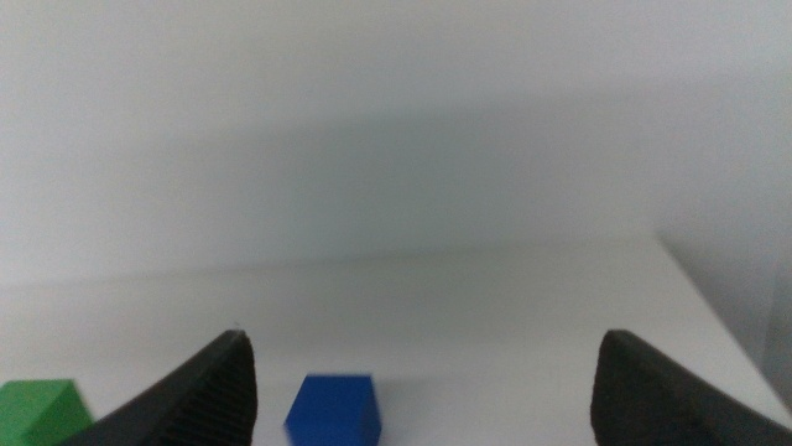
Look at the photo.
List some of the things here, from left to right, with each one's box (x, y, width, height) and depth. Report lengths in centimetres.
1. green cube: [0, 379, 93, 67], 33.3 cm
2. blue cube: [285, 374, 96, 72], 37.1 cm

